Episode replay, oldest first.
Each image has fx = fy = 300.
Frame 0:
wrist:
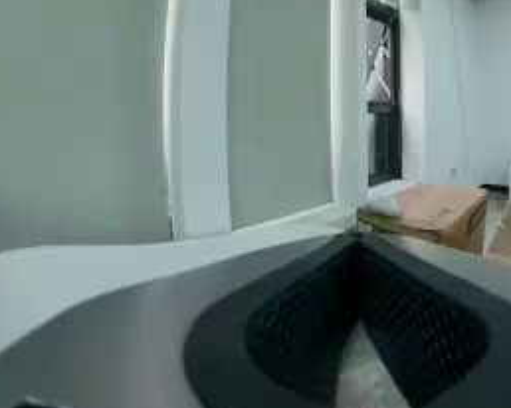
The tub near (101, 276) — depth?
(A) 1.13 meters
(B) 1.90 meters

(A)

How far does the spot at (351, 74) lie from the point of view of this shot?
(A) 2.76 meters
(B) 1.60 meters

(B)

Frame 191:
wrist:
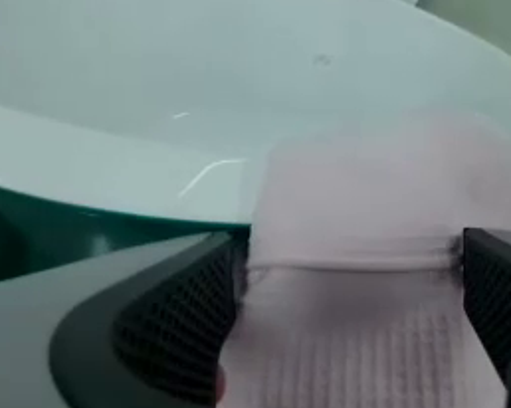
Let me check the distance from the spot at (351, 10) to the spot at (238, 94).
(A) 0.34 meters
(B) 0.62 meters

(A)

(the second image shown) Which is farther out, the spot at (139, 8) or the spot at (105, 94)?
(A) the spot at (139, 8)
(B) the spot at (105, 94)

(B)

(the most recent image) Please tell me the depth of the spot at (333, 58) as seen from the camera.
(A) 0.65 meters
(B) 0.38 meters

(A)

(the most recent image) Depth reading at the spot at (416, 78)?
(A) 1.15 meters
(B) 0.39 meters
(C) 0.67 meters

(C)

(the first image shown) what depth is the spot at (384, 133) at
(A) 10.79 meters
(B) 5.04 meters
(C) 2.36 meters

(C)

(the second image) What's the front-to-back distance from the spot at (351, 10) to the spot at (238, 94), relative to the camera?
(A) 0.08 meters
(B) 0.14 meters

(B)

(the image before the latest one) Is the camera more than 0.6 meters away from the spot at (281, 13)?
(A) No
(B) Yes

(B)

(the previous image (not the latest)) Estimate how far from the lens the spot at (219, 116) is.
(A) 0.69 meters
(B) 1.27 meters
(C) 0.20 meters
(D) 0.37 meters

(B)

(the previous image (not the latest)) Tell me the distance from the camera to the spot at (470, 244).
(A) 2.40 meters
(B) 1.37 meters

(B)

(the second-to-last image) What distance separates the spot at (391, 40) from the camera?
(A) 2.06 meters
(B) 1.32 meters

(A)

